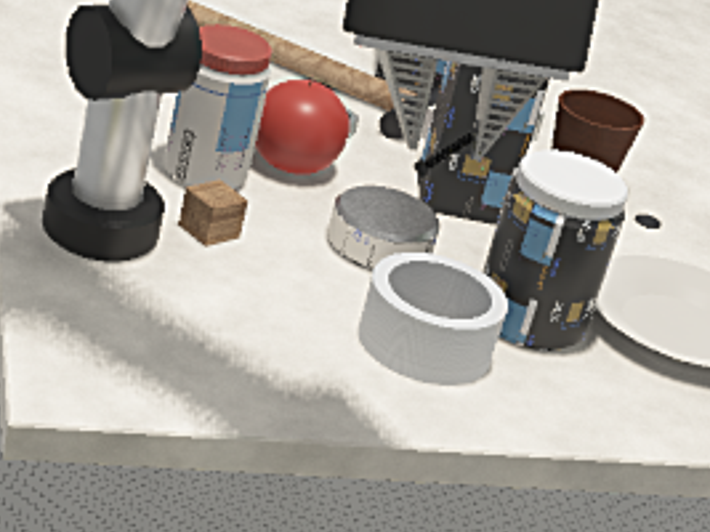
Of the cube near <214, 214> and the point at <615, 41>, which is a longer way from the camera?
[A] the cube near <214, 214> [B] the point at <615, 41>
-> [B]
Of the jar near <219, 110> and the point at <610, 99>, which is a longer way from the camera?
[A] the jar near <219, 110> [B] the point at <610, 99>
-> [B]
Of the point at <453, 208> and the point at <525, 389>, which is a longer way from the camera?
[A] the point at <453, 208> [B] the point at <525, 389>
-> [A]
